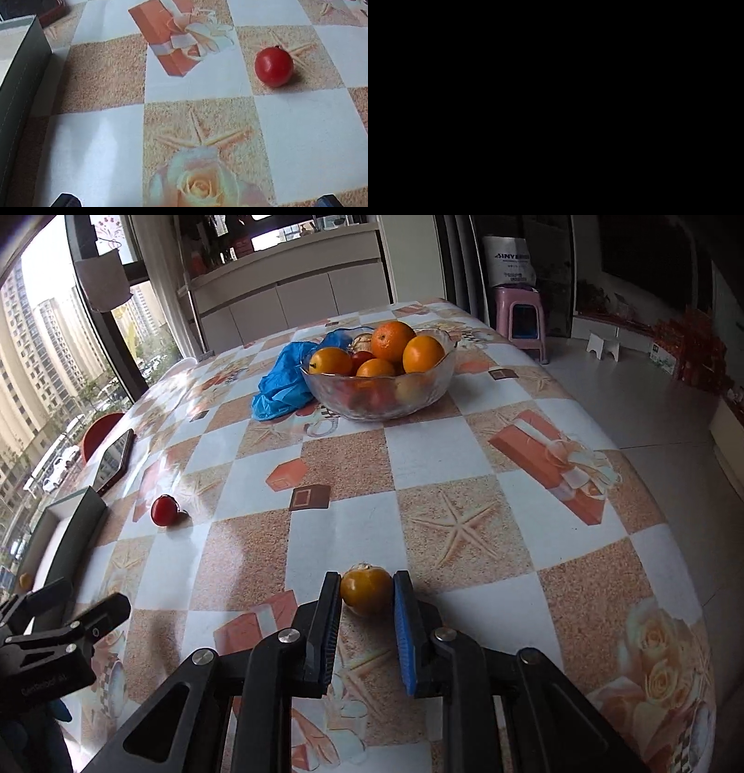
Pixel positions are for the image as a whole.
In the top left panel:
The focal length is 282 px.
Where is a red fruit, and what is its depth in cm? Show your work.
Location: (273, 66)
Endpoints: (274, 89), (276, 46)
Span in pixels = sqrt((276 - 274)^2 + (89 - 46)^2) = 43 px
Actual span: about 2.5 cm
Depth = focal length * actual span / span in pixels = 282 * 2.5 / 43 = 16.4 cm
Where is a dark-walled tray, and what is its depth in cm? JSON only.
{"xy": [12, 96], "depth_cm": 14.0}
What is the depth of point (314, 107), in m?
0.15
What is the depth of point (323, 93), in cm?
16.1
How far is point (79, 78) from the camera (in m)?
0.18
